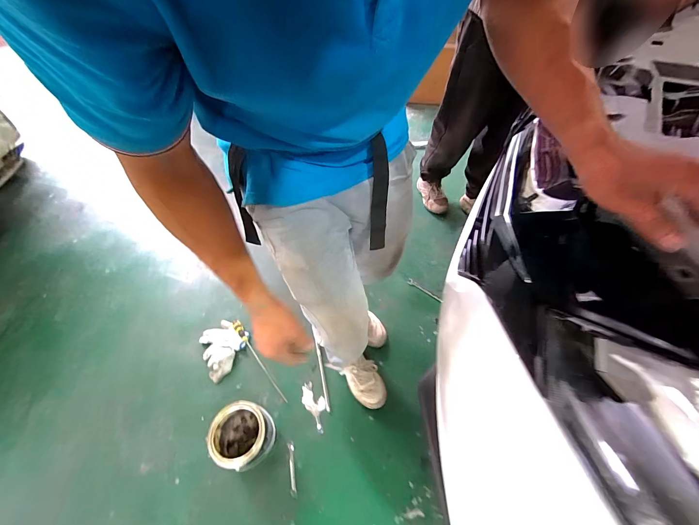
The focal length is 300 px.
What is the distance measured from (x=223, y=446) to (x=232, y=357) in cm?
29.0

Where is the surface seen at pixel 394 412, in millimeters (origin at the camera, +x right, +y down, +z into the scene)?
(151, 506, 1011)

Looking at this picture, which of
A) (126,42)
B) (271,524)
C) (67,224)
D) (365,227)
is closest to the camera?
(126,42)

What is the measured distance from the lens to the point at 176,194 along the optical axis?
1.100 ft

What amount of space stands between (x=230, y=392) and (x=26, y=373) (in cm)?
80.9

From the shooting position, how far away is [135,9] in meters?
0.164

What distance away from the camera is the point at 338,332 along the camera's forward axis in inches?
24.78

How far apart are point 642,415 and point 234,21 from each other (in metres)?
0.563

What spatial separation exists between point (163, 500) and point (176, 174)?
1041 mm

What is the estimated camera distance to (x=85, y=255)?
4.734ft

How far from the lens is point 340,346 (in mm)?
671

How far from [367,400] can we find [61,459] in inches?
40.13

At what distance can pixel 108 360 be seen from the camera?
3.764 ft

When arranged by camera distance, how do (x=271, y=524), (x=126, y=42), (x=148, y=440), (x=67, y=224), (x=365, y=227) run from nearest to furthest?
(x=126, y=42) → (x=365, y=227) → (x=271, y=524) → (x=148, y=440) → (x=67, y=224)

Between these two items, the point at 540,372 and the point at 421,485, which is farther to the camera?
the point at 421,485

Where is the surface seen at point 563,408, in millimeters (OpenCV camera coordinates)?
(249, 170, 348)

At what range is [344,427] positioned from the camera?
978 mm

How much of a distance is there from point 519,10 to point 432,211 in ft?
3.807

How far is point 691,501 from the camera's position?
0.982ft

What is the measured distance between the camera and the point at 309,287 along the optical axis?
0.522 meters

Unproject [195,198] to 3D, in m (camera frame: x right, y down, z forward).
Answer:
(-0.181, -0.075, 0.352)

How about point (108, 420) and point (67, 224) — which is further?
point (67, 224)

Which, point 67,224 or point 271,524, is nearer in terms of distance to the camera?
point 271,524
